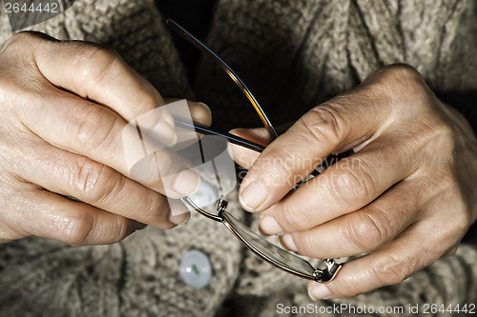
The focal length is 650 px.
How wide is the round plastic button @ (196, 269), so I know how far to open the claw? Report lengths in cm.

2.2 centimetres

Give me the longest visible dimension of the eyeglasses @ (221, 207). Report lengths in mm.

Around 135 millimetres, longest side.

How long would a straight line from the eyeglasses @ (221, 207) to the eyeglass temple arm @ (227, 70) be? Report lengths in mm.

That's roughly 62 millimetres.

